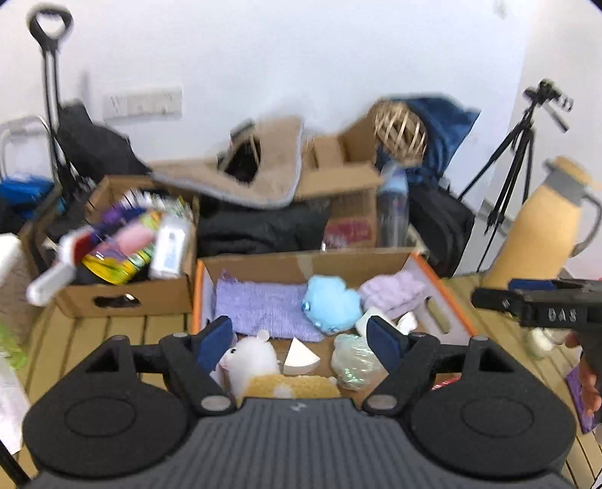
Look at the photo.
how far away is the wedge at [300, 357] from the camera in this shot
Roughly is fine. 305 millimetres.
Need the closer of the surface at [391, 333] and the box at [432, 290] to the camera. The surface at [391, 333].
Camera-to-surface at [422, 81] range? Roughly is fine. 808 millimetres.
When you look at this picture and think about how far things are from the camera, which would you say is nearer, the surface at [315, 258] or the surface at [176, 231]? The surface at [176, 231].
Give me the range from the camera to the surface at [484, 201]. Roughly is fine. 1174 millimetres.
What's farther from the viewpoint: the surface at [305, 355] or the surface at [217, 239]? The surface at [217, 239].
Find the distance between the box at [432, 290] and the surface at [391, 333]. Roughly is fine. 308 millimetres.
